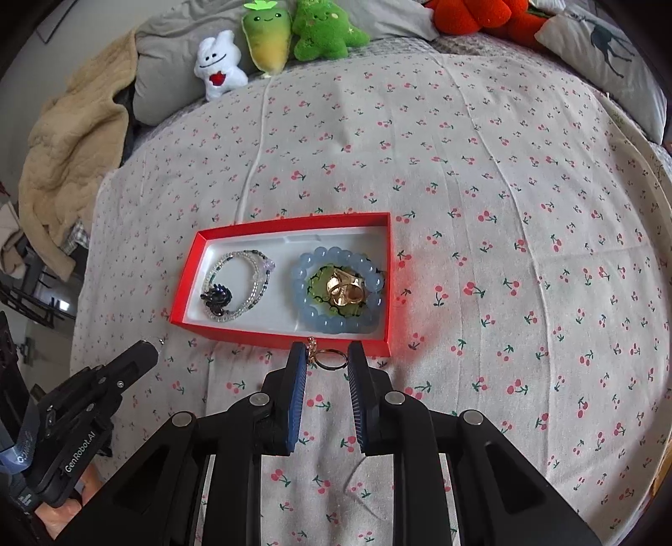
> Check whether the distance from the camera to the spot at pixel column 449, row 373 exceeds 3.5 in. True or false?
true
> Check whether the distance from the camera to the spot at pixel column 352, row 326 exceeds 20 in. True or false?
false
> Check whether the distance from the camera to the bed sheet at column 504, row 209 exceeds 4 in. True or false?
true
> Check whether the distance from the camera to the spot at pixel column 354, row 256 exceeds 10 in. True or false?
false
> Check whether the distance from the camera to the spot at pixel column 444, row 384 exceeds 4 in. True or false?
true
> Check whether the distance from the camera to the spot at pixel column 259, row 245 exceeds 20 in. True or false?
false
